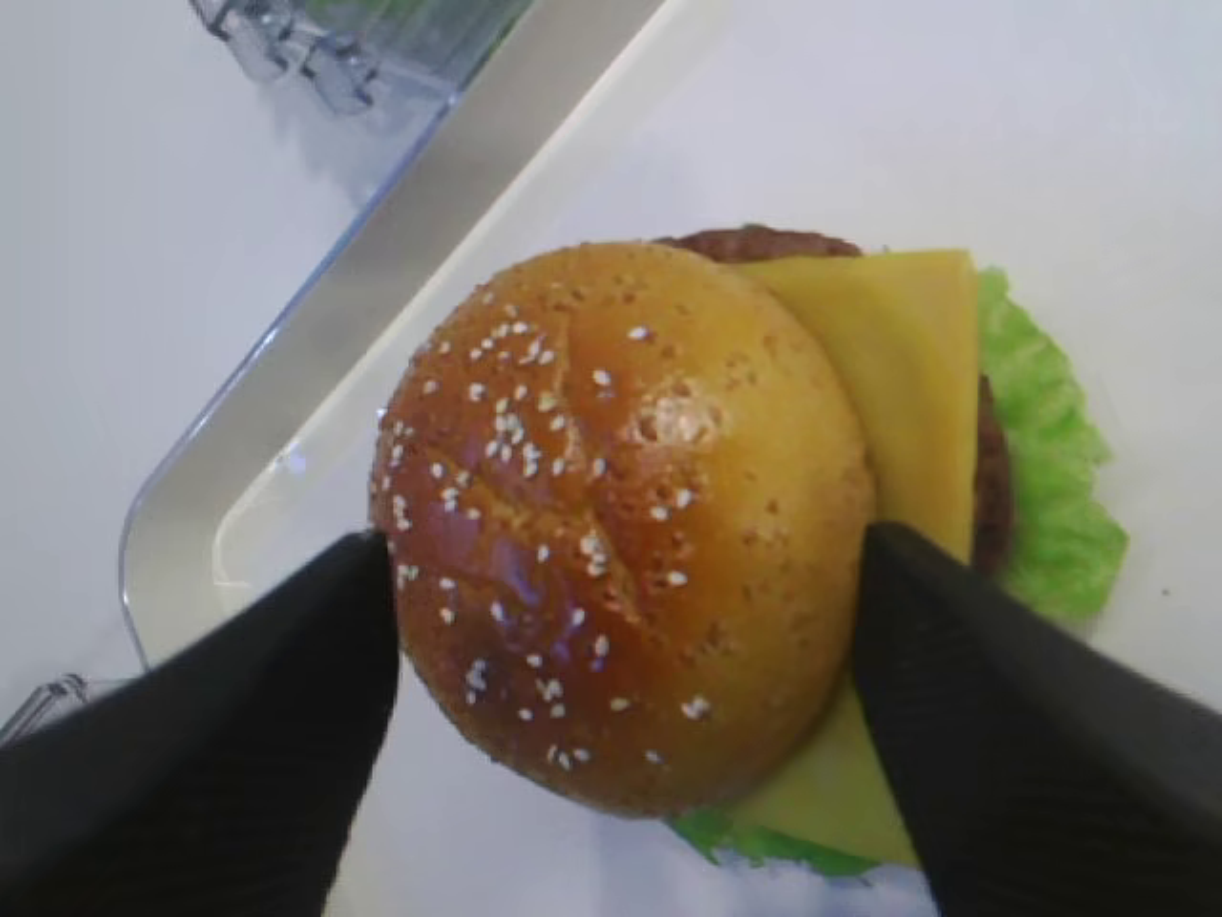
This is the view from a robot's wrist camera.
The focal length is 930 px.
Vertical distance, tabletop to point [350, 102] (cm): 4
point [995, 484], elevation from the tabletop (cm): 4
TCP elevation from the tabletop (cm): 9
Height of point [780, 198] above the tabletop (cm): 0
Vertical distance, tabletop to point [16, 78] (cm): 0
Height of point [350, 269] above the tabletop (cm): 2
